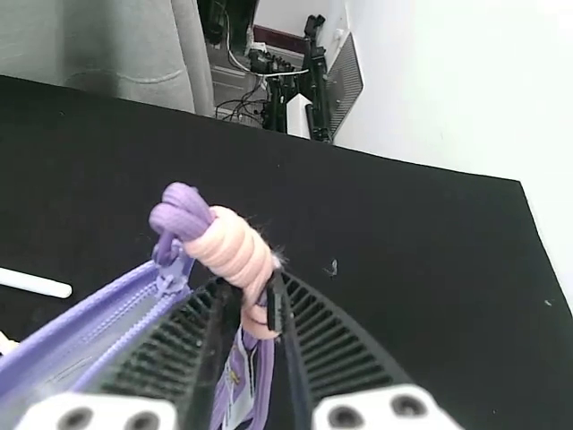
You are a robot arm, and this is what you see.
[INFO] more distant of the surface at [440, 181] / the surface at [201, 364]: surface at [440, 181]
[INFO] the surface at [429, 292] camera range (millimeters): 434
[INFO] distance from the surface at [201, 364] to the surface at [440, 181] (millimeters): 501
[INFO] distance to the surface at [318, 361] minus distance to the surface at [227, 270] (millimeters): -25
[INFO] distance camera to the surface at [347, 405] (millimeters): 78
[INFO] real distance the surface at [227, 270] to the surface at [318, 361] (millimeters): 38
